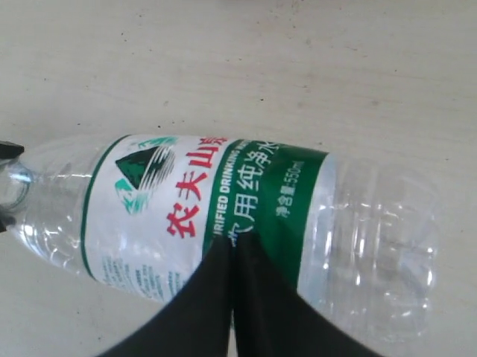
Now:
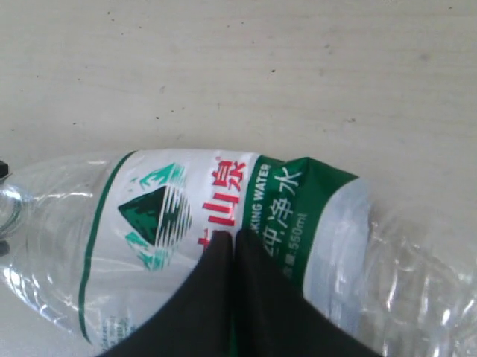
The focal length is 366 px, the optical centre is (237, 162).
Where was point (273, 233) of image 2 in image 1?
moved
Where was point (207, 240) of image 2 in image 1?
moved
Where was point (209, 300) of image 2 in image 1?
on the gripper
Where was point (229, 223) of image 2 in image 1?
moved
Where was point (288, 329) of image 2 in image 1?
on the gripper
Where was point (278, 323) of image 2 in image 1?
on the gripper
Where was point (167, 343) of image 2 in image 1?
on the gripper
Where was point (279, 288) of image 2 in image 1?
on the gripper
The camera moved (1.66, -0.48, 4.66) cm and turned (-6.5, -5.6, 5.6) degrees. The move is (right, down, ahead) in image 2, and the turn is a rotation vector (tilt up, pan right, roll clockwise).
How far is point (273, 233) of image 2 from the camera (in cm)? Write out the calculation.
In image 1: it moved, so can't triangulate
Depth by eye ≈ 10.5 cm
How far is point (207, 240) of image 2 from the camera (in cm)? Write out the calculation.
In image 1: it moved, so can't triangulate
Depth by eye ≈ 11.3 cm
